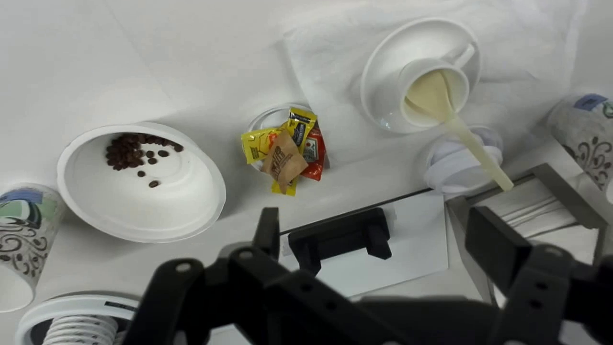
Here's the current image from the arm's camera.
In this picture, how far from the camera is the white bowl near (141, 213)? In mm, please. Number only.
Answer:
405
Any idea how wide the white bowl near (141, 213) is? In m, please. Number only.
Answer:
0.152
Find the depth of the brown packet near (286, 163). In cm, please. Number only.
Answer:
36.4
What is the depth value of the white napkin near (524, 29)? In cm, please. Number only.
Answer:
33.7
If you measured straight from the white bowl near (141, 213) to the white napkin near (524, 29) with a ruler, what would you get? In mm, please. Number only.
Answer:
445
